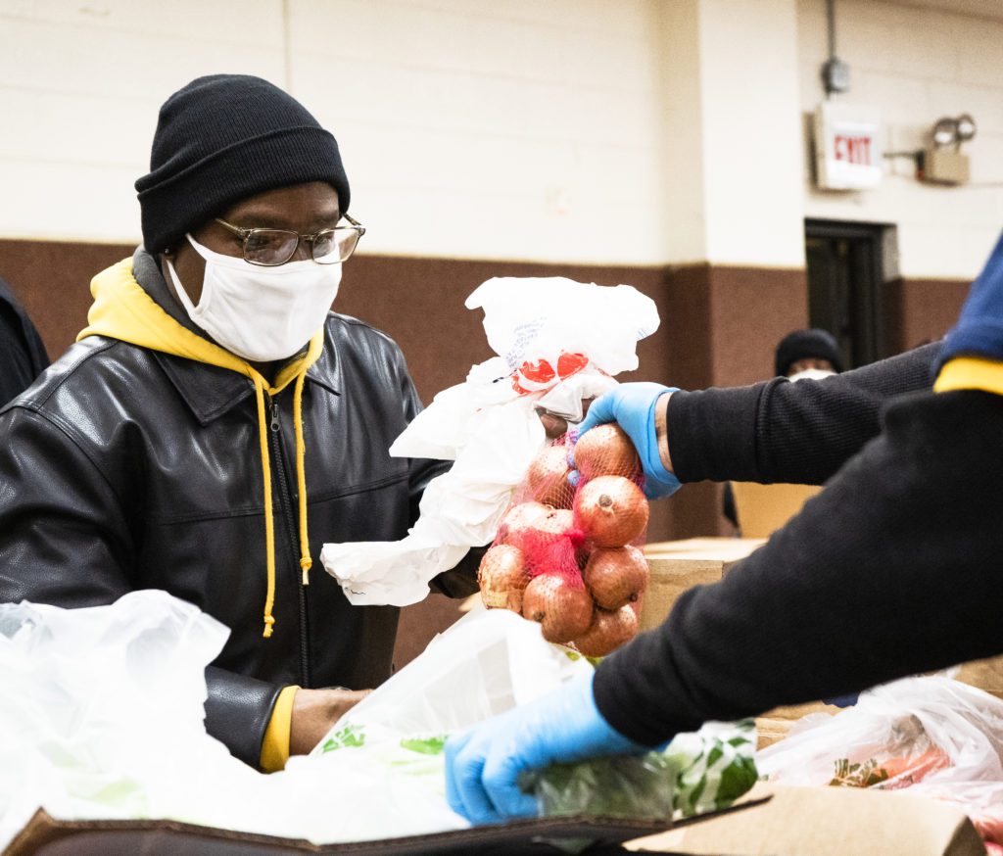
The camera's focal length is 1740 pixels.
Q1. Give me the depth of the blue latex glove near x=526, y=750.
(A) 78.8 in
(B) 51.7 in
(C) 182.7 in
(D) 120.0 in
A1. B

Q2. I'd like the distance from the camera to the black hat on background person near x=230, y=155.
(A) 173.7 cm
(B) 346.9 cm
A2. A

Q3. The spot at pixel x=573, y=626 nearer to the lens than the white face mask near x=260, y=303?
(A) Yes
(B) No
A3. A

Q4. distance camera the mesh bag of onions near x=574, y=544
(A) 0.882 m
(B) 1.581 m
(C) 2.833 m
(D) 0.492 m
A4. B

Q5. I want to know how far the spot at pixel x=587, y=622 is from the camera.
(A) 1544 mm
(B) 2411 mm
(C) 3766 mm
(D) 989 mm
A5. A

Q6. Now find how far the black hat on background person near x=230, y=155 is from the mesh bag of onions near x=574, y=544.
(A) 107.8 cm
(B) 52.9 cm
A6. B

